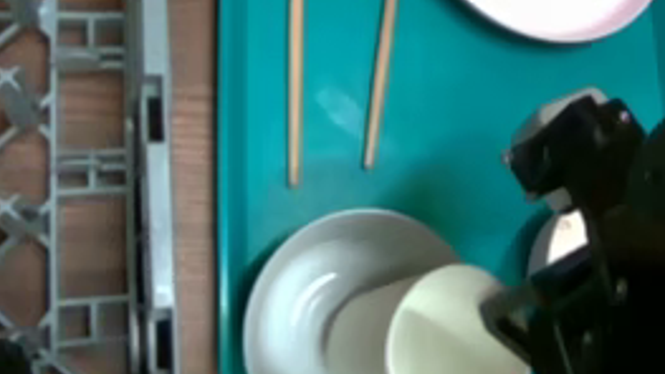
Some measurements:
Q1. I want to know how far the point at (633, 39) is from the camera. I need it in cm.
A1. 52.3 cm

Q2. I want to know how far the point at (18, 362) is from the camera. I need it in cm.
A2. 10.2 cm

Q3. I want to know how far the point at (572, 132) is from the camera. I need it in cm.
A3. 30.3 cm

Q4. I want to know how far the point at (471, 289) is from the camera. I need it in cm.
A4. 37.9 cm

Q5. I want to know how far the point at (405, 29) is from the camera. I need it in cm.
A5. 48.5 cm

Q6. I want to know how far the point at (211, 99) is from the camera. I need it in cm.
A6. 45.4 cm

